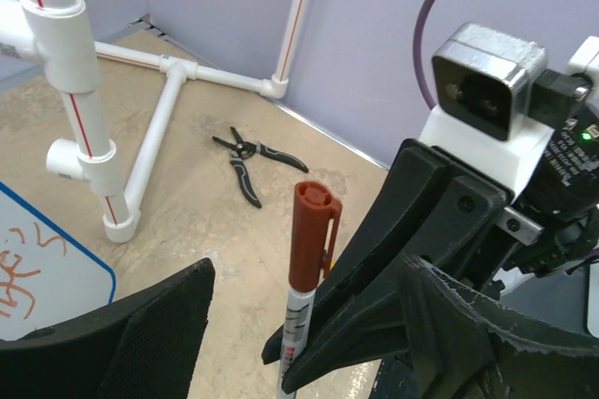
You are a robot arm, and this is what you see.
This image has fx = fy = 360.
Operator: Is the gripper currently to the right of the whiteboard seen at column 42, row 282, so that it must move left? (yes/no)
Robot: yes
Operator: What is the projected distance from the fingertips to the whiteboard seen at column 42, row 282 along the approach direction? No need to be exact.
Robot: approx. 3 inches
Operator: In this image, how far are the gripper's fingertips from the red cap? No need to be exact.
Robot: approx. 2 inches
